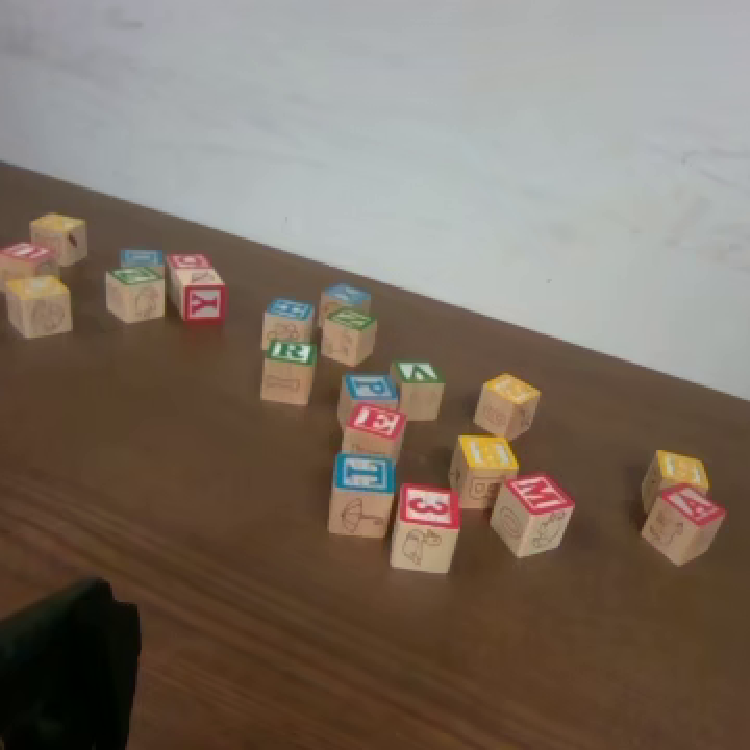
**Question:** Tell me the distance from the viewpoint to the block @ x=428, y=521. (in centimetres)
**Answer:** 32.9 cm.

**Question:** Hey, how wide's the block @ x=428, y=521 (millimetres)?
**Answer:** 30 mm.

